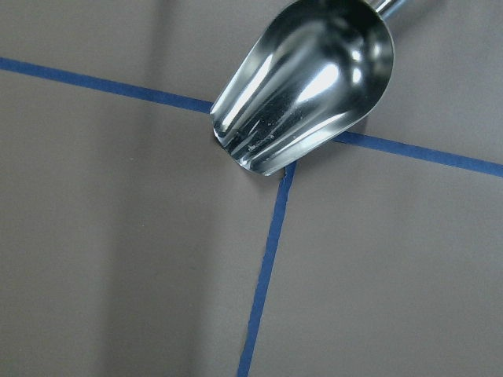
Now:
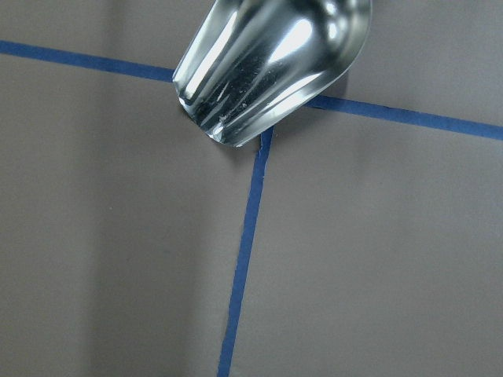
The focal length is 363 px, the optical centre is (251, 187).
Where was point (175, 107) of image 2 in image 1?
[209, 137]
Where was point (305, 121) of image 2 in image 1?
[327, 153]
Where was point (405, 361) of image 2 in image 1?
out of view
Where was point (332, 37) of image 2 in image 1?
[355, 81]
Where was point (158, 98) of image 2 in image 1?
[193, 127]
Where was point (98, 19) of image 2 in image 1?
[142, 53]
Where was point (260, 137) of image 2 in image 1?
[286, 166]
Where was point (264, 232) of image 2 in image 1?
[285, 253]
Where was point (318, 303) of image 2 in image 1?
[332, 322]
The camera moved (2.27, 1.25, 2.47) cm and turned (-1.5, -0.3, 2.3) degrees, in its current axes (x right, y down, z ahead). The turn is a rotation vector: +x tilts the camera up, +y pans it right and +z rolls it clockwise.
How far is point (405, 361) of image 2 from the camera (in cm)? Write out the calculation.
In image 1: out of view, so can't triangulate
Estimated depth ~ 30.9 cm
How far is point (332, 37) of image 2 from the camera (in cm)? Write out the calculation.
In image 1: (355, 81)
Lens distortion: small
Without the rotation = (355, 81) rotated by (1.5, 0.3, -2.3) degrees = (353, 66)
Shift in y = 66 - 37 = 29 px
Pixels from centre = 66 - 187 = -121 px
Depth = (focal length * move down - pixels from centre * move ahead) / shift = (363 * 1.25 - (-121) * 2.47) / 29 = (453.75 - (-298.87)) / 29 = 752.62 / 29 = 26.0 cm
